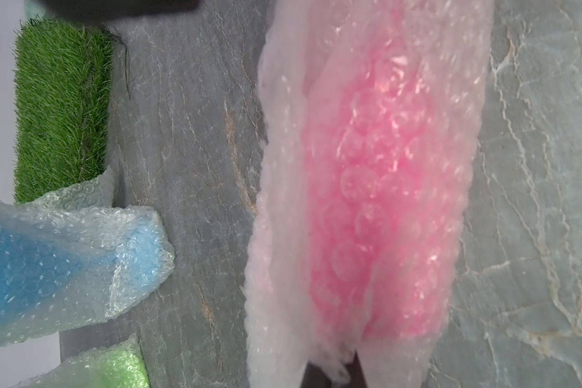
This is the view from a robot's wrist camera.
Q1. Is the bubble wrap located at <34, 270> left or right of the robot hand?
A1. left

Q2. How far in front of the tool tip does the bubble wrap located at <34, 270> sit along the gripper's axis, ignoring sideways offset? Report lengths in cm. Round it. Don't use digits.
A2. ten centimetres

